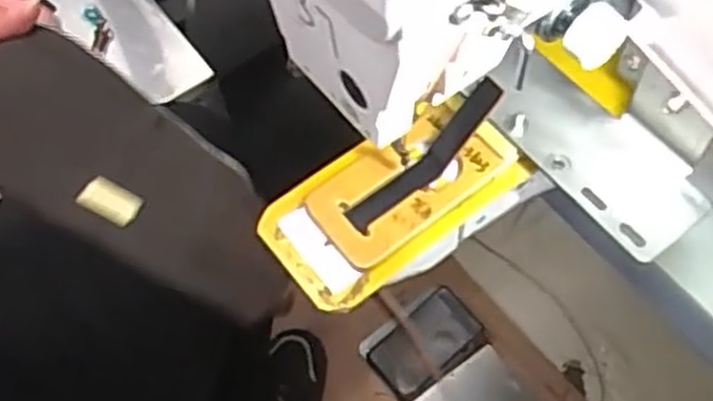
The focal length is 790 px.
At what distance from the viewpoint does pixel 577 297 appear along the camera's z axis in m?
1.174

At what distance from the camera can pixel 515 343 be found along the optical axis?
1.146 m

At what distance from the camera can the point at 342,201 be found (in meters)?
0.399

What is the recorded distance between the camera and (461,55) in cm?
29.6

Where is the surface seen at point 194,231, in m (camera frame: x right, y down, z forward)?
(-0.094, 0.018, 0.462)

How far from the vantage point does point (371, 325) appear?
1.116m

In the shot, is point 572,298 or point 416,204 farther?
point 572,298

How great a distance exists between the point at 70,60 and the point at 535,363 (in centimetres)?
85.6

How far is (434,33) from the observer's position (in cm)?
25.1

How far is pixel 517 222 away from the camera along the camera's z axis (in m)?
1.207

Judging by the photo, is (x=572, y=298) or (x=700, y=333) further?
(x=572, y=298)

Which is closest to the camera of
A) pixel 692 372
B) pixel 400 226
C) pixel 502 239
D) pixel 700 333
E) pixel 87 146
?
pixel 400 226

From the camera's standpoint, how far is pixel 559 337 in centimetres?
115.2

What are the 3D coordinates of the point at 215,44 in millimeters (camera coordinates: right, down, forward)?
(-205, -228, 1161)

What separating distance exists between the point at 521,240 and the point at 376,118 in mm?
945

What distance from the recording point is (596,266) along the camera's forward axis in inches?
46.13

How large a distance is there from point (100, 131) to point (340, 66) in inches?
8.00

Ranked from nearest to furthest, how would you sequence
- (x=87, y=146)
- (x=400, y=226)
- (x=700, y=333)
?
(x=400, y=226)
(x=87, y=146)
(x=700, y=333)

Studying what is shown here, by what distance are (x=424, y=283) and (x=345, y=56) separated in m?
0.852

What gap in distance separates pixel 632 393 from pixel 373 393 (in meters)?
0.372

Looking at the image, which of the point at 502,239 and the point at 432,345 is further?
the point at 502,239

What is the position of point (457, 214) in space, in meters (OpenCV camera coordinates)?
(0.051, 0.007, 0.397)

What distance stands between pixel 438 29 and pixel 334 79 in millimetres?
73
